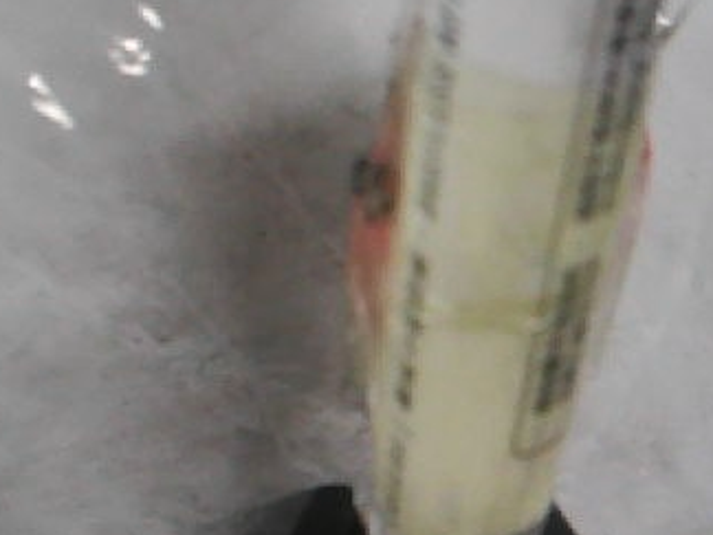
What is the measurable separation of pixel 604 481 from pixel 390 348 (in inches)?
2.70

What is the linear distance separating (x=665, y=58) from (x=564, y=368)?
5.9cm

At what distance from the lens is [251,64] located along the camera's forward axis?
0.108 metres

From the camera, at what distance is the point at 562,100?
0.065 m

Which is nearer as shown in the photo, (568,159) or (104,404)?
(568,159)

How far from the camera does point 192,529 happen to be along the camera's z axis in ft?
0.400

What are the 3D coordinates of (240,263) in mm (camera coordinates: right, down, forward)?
(-12, 0, 114)

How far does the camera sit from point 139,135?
106 mm

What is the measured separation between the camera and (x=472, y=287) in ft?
0.241

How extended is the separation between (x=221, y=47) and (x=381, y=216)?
25mm

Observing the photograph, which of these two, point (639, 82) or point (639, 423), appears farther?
point (639, 423)

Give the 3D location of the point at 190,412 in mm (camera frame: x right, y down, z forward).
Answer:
(-18, 15, 117)

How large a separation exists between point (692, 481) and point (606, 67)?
0.321 feet

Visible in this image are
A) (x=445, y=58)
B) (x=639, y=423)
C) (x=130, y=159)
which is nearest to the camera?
(x=445, y=58)

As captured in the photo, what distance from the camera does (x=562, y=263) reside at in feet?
0.237

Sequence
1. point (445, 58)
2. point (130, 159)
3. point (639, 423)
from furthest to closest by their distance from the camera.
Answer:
point (639, 423), point (130, 159), point (445, 58)

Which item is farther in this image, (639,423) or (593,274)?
(639,423)

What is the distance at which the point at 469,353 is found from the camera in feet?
0.252

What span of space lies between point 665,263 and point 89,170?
7.1 centimetres

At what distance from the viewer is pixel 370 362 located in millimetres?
91

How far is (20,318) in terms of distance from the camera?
0.108 m

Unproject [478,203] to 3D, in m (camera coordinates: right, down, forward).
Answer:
(0.008, -0.004, 0.070)
